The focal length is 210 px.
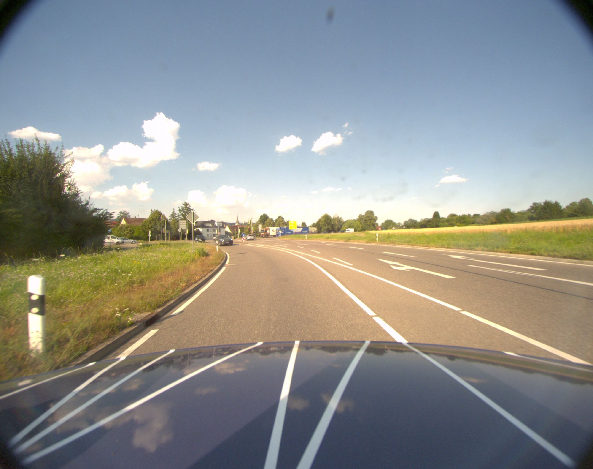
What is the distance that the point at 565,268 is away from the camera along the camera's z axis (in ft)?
23.5

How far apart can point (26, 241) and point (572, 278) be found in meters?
24.8

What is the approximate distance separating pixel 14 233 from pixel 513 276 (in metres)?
22.8

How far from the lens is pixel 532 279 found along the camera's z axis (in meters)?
6.00

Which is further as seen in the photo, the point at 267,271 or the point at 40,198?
the point at 40,198

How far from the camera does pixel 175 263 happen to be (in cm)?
932

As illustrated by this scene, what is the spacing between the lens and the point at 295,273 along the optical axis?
338 inches

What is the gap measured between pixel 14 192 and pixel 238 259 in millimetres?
16711

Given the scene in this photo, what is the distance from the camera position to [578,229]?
13427mm

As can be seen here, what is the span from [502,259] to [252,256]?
1437 cm

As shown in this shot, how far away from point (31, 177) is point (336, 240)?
30.3 m

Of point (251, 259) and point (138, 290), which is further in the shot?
point (251, 259)

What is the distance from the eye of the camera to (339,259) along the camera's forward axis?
12.3m

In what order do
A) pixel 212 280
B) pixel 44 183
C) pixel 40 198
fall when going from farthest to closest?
1. pixel 44 183
2. pixel 40 198
3. pixel 212 280

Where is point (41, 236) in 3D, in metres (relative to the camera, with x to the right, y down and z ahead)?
(-17.36, 0.00, 14.12)

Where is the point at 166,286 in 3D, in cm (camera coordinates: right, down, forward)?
(-383, 145, 609)

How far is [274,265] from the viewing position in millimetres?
11007

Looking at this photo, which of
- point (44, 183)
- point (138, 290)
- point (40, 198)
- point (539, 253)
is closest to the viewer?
point (138, 290)

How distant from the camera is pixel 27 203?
12005 millimetres

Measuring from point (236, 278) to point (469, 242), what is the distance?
1584cm

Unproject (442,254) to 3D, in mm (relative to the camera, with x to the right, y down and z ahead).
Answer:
(8436, 1052, 12139)

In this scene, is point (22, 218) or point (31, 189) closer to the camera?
point (22, 218)

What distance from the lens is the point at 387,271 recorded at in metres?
8.04
